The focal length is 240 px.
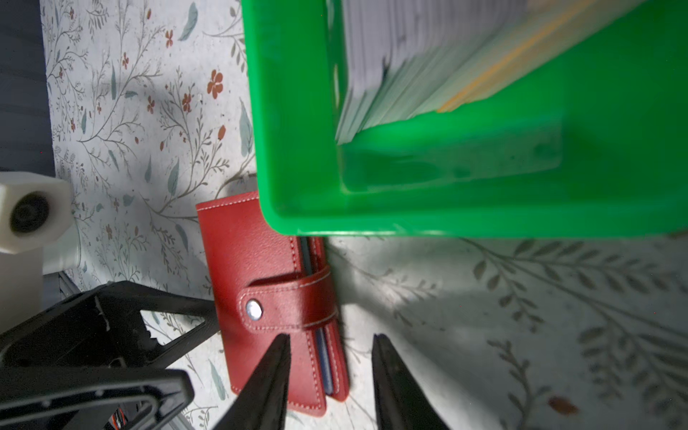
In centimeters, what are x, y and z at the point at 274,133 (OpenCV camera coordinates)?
(-1.9, -2.3, 7.9)

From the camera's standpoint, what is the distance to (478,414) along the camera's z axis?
8.9 centimetres

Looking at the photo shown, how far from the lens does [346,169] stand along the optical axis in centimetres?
10.6

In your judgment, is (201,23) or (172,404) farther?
(201,23)

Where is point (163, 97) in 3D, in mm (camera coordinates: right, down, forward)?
(-134, -84, 191)

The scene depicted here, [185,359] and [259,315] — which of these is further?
[185,359]

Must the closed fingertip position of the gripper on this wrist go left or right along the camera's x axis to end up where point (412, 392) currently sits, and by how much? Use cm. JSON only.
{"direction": "right", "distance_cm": 2.2}

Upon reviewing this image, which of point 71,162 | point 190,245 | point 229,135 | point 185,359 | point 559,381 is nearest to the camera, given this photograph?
point 559,381

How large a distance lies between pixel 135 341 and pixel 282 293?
0.420 ft

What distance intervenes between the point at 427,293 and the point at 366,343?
3.8cm

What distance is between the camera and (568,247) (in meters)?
0.07

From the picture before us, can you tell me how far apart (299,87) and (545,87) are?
0.08 metres

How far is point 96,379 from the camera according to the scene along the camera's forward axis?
0.325ft

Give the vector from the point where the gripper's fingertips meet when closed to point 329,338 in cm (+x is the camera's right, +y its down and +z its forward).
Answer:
(-0.1, 0.5, 1.8)

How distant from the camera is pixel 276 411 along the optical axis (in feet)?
0.24

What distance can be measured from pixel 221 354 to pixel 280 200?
157mm

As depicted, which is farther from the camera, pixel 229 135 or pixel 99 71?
pixel 99 71

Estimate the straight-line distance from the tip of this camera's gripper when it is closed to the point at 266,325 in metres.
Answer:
0.03

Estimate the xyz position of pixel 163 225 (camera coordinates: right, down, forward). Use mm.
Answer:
(-148, 13, 211)

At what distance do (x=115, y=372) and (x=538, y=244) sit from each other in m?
0.17

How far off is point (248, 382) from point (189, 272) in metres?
0.15

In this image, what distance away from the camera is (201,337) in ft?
0.53

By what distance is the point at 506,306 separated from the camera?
0.267 ft

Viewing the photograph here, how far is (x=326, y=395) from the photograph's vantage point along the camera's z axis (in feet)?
0.38

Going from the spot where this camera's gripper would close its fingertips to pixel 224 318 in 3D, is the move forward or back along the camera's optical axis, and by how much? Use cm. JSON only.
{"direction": "forward", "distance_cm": 4.2}

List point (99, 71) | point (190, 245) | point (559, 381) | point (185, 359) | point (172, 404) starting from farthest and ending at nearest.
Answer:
point (99, 71) → point (185, 359) → point (190, 245) → point (172, 404) → point (559, 381)

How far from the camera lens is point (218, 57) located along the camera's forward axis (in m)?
0.15
